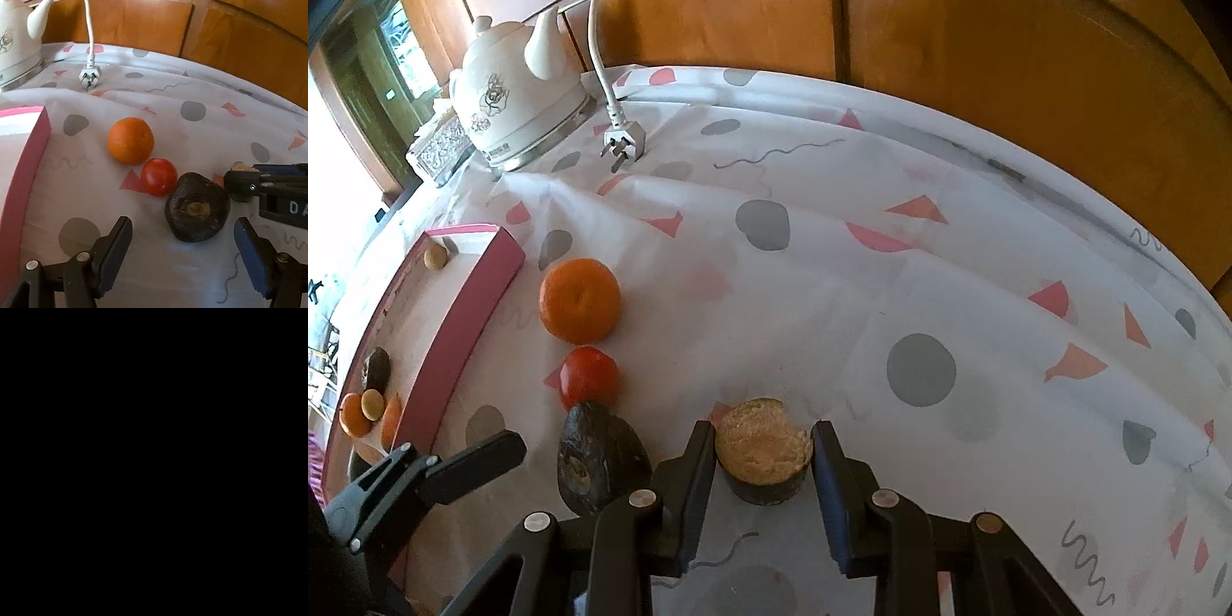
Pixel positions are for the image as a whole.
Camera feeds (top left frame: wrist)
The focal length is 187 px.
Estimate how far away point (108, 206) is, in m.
0.127
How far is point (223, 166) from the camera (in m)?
0.192
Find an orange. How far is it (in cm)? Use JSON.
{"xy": [131, 139], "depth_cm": 14.0}
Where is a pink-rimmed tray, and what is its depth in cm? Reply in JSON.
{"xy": [22, 176], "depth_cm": 9.9}
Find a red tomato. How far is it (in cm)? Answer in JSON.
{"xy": [159, 176], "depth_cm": 13.7}
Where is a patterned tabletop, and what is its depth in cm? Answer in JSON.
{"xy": [214, 127], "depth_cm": 22.4}
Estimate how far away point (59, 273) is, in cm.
5.8
